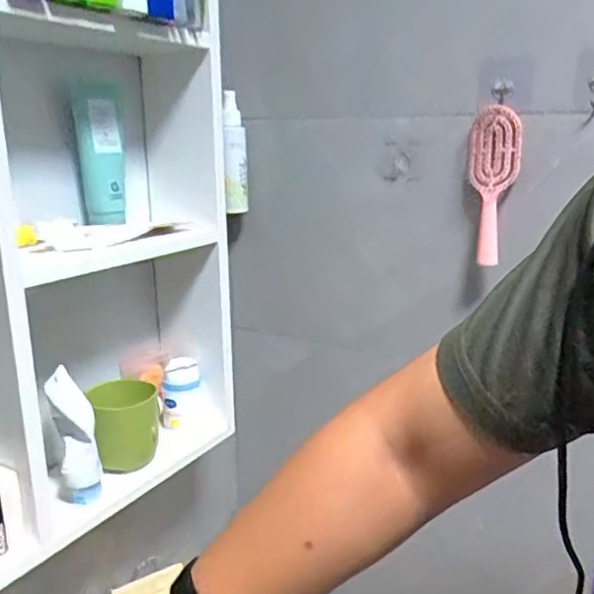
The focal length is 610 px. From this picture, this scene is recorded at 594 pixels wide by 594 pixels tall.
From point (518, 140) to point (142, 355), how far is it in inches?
19.20

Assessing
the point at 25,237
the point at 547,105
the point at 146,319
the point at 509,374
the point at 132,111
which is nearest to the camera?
the point at 509,374

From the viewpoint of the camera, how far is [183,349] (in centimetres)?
76.0

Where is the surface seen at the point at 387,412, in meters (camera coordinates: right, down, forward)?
(0.057, 0.074, 0.385)

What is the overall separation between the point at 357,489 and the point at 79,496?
32.1cm

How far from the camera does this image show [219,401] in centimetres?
72.1

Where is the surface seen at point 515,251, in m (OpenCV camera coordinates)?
(0.230, -0.048, 0.640)

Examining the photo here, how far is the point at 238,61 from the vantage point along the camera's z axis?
63.5 centimetres

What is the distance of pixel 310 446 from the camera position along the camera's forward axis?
0.411 m

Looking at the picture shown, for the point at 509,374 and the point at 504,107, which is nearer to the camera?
the point at 509,374

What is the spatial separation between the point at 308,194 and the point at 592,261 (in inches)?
23.05

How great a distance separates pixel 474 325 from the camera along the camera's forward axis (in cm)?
36.0

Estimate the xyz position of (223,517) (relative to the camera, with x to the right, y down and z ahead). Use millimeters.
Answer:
(-108, 324, 893)

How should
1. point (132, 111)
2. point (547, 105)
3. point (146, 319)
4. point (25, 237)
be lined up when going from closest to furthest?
point (25, 237)
point (547, 105)
point (146, 319)
point (132, 111)

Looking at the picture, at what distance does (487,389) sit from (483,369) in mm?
11

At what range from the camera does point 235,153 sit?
2.637ft

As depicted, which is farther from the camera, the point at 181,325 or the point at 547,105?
the point at 181,325

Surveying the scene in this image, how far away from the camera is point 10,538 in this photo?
0.518 metres

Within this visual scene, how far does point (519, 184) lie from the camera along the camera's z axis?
64.1 cm

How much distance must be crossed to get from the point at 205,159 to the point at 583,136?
0.452m

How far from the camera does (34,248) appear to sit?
557mm

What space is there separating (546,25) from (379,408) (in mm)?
447

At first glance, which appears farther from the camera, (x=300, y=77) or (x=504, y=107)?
(x=300, y=77)
